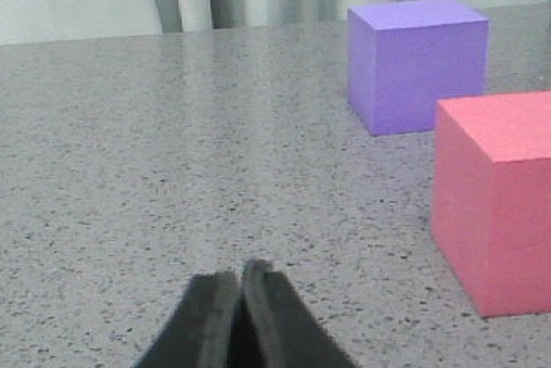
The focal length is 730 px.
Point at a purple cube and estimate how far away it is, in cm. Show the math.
Pixel: (416, 51)
Opposite edges: (349, 67), (484, 67)
Apparent span = 484 - 349 = 135 px
Physical span ≈ 7.7 cm
Distance from the camera = focal length × physical span / apparent span = 730 × 7.7 / 135 = 41.6 cm
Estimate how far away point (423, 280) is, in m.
0.27
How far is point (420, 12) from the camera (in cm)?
40.8
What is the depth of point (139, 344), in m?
0.25
